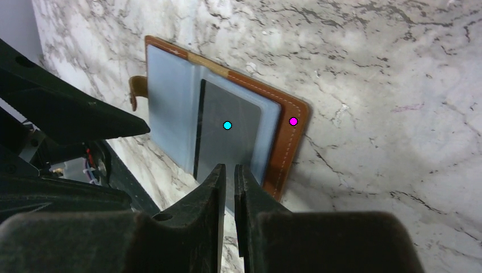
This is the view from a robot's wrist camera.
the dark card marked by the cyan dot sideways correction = Left: 0.3 cm.
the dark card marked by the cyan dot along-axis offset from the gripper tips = 3.0 cm.
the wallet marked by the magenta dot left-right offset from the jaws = Right: 3.4 cm.
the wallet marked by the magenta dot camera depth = 13.2 cm.
